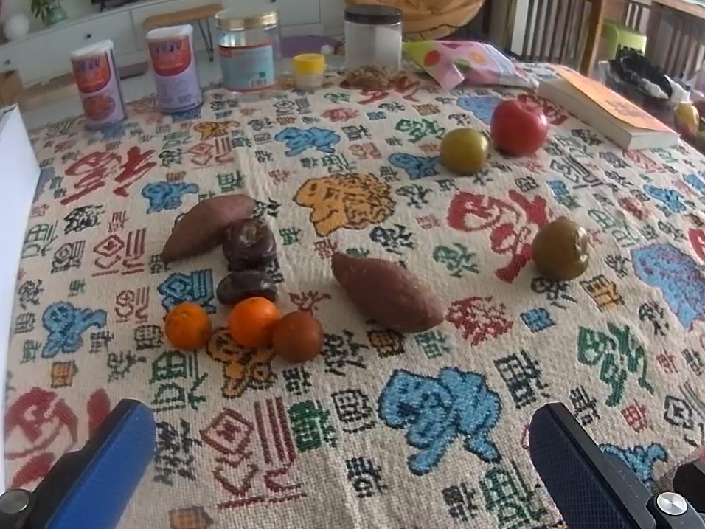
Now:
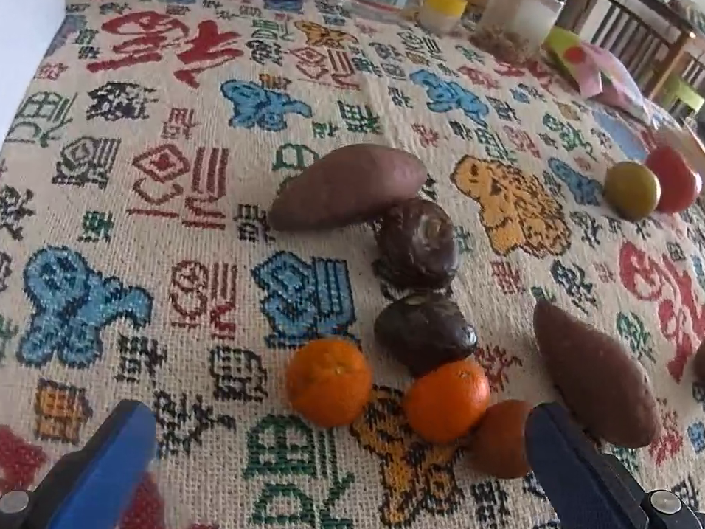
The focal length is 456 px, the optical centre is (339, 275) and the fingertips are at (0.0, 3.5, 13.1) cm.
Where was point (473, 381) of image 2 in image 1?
[255, 305]
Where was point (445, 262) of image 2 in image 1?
[261, 249]
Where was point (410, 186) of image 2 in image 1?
[238, 213]
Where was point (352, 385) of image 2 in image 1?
[192, 322]
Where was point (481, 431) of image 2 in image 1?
[273, 335]
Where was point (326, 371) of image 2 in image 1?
[177, 317]
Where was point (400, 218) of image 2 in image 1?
[229, 233]
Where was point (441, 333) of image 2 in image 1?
[239, 285]
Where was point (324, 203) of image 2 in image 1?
[186, 239]
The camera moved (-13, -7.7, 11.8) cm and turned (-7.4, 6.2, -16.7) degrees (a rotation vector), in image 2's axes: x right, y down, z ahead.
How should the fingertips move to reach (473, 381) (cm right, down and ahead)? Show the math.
In image 1: (255, 305)
Lens distortion: small
Without the rotation = (255, 305) rotated by (7.4, -6.2, 16.7) degrees = (206, 213)
Disparity in x = 206 - 473 = -267 px
Pixels from centre = 206 - 339 = -133 px
Depth = (focal length * move right - pixels from centre * move ahead) / disparity = (456 * (-13) - (-133) * 11.8) / (-267) = (-5928 - (-1569.4)) / (-267) = -4358.6 / (-267) = 16.3 cm
Right of the camera: about 5.0 cm
Down from the camera: about 4.0 cm
Offset = (right, down, depth) - fingertips = (5.0, 4.0, 16.3) - (0.0, 3.5, 13.1) = (5.0, 0.5, 3.2) cm
Between the fingers? no
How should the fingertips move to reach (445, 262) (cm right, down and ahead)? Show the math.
In image 1: (261, 249)
Lens distortion: small
Without the rotation = (261, 249) rotated by (7.4, -6.2, 16.7) degrees = (228, 159)
Disparity in x = 228 - 445 = -217 px
Pixels from centre = 228 - 339 = -111 px
Depth = (focal length * move right - pixels from centre * move ahead) / disparity = (456 * (-13) - (-111) * 11.8) / (-217) = (-5928 - (-1309.8)) / (-217) = -4618.2 / (-217) = 21.3 cm
Right of the camera = (x - centre x) * depth / focal length = (445 - 339) * 21.3 / 456 = 5.0 cm
Down from the camera = (y - centre y) * depth / focal length = (262 - 275) * 21.3 / 456 = -0.6 cm
Offset = (right, down, depth) - fingertips = (5.0, -0.6, 21.3) - (0.0, 3.5, 13.1) = (5.0, -4.1, 8.2) cm
Between the fingers? no
